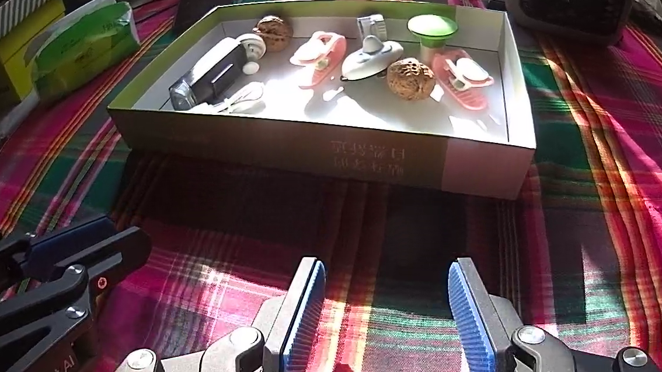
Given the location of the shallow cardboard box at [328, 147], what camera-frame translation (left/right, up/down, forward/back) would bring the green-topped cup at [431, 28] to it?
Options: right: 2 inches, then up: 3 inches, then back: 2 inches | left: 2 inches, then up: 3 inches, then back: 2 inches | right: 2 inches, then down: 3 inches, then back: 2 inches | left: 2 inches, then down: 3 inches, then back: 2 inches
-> left: 2 inches, then down: 3 inches, then back: 2 inches
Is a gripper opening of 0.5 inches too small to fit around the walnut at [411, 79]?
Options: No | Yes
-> Yes
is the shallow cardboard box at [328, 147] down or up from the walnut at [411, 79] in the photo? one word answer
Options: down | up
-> down
